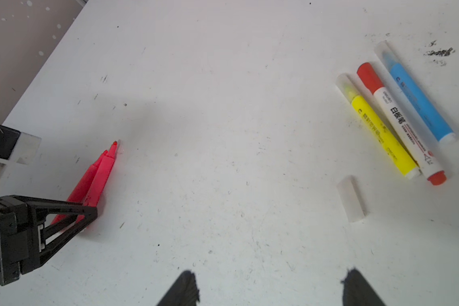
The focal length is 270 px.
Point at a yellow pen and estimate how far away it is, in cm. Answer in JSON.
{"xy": [404, 161], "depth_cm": 25.6}
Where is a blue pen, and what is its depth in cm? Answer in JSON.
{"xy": [433, 119], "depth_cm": 26.4}
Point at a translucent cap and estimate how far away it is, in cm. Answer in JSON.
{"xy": [385, 54], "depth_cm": 31.8}
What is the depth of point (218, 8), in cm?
48.4
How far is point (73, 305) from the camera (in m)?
0.32
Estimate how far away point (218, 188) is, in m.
0.33
